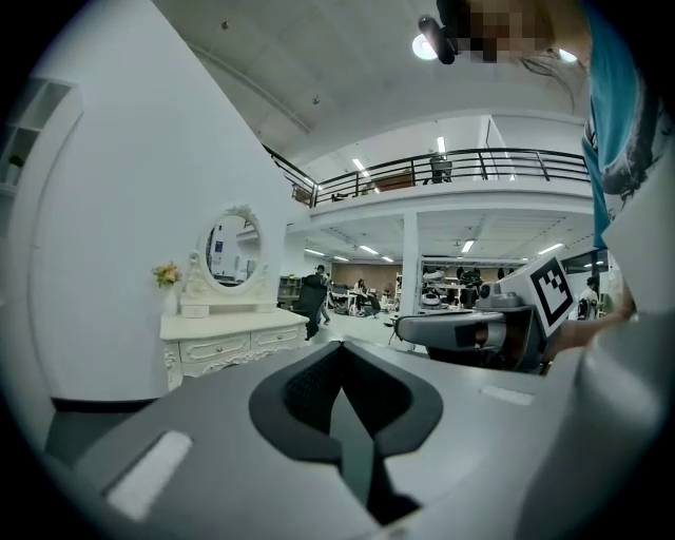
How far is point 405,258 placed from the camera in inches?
102.00

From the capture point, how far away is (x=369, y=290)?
20.581 ft

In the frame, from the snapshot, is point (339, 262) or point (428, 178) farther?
point (339, 262)

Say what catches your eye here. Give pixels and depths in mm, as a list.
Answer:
- table [218,341]: 662 mm

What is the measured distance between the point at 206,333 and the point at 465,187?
138.04 inches

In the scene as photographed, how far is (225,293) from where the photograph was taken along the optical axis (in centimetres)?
101.6

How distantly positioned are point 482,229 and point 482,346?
4.721 meters

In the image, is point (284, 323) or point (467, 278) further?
point (467, 278)

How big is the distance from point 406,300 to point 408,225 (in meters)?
1.294

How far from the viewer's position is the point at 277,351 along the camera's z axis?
3.224 ft

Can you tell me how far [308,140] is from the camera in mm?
4252

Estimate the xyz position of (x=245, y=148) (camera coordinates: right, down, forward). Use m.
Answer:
(-0.806, -1.029, 1.042)

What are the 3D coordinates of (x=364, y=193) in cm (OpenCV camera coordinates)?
(54.8, -174.6, 344.3)

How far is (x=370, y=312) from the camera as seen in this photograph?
20.135 feet

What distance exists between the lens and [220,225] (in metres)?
1.001

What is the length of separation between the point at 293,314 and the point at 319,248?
4313 millimetres

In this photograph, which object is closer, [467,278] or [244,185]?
[244,185]

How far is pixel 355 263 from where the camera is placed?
6.252 metres
